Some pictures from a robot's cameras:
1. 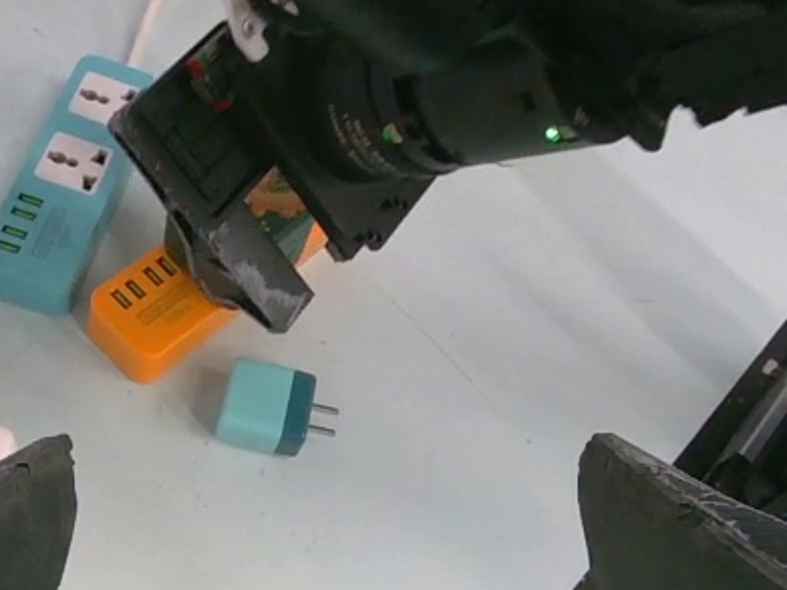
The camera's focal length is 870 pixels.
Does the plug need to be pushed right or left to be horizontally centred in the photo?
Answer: right
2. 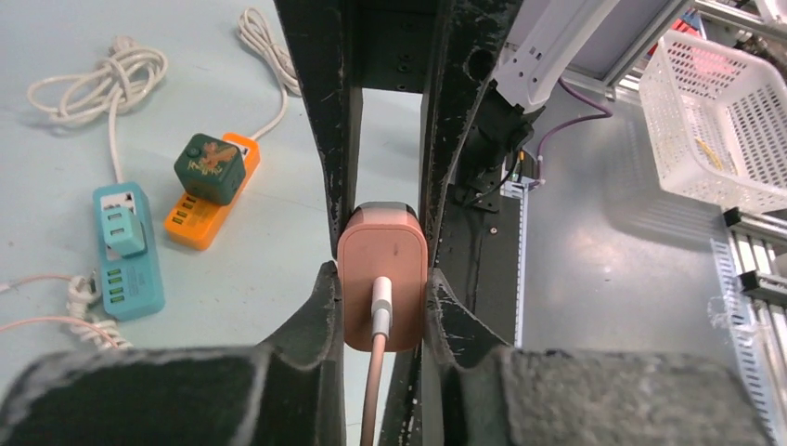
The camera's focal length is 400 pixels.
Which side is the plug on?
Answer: left
